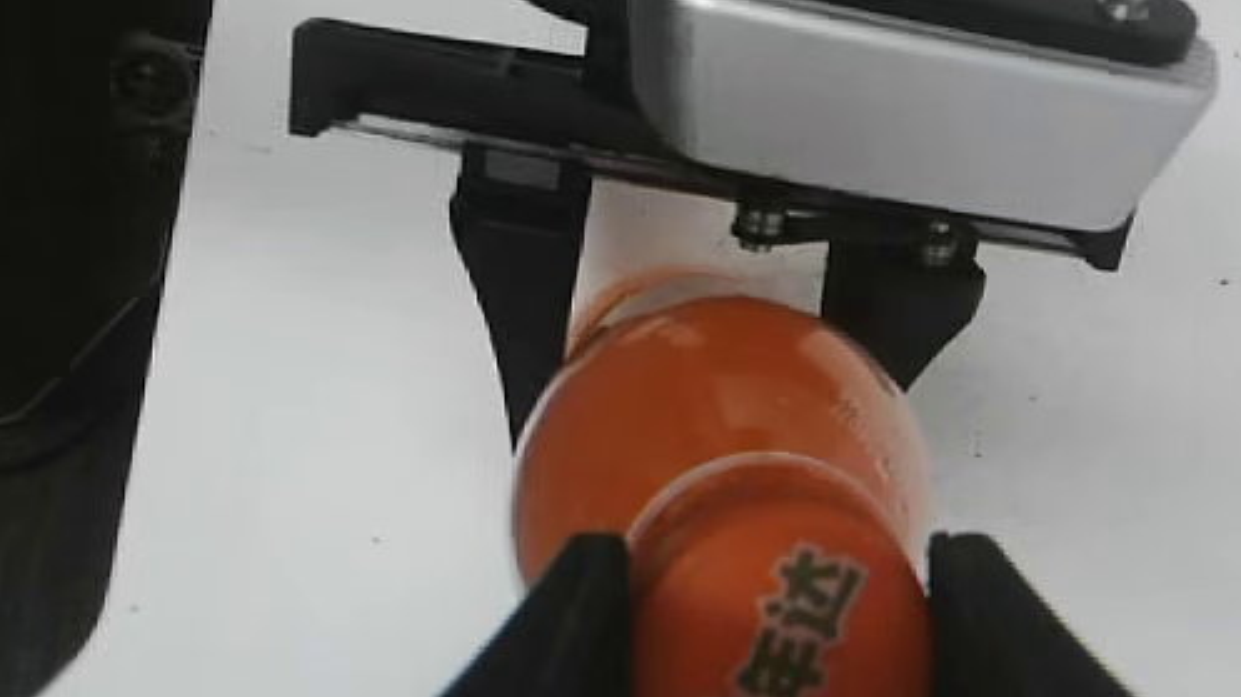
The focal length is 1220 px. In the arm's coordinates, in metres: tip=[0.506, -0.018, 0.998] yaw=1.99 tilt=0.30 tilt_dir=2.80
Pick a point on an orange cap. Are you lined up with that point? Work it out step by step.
Orange cap: pixel (782, 665)
Spot straight below the gripper: (783, 629)
Offset right in the picture ~ -0.003 m
Offset up in the picture ~ 0.001 m
Picture right, in the arm's axes = (cos(yaw), sin(yaw)) = (cos(1.99), sin(1.99)) = (-0.407, 0.913)
Picture up, in the arm's axes = (-sin(yaw), cos(yaw)) = (-0.913, -0.407)
Move = offset right * picture right + offset up * picture up = -0.003 * (-0.407, 0.913) + 0.001 * (-0.913, -0.407) = (0.000, -0.003) m
Target = tip + move = (0.506, -0.018) + (0.000, -0.003) = (0.506, -0.021) m
Length of the move = sqrt(0.000**2 + (-0.003)**2) = 0.003 m
Lined up (within 0.02 m)? 0.003 < 0.02, so yes
